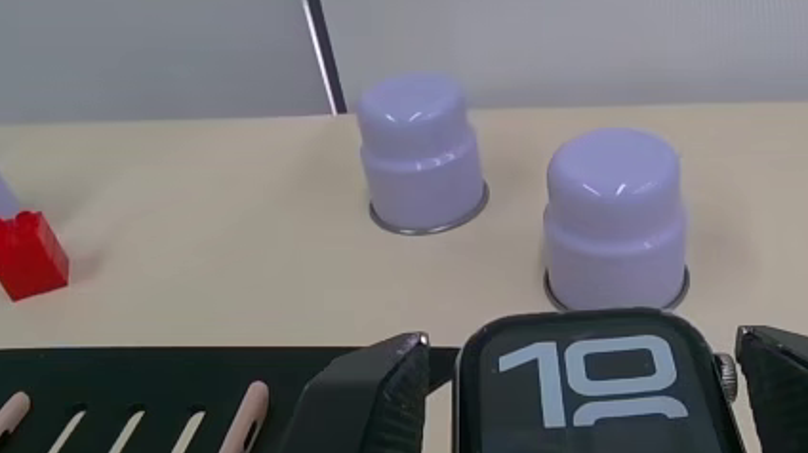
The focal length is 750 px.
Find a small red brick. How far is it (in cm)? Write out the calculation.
Location: (23, 252)
Edges: (12, 217), (37, 293)
Span in the image = sqrt((37 - 12)**2 + (293 - 217)**2) = 80 px
Actual span ~ 4.7 cm
Distance = focal length * actual span / span in the image = 750 * 4.7 / 80 = 44.1 cm
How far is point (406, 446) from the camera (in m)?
0.092
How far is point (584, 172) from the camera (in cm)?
34.8
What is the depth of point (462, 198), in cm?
45.9
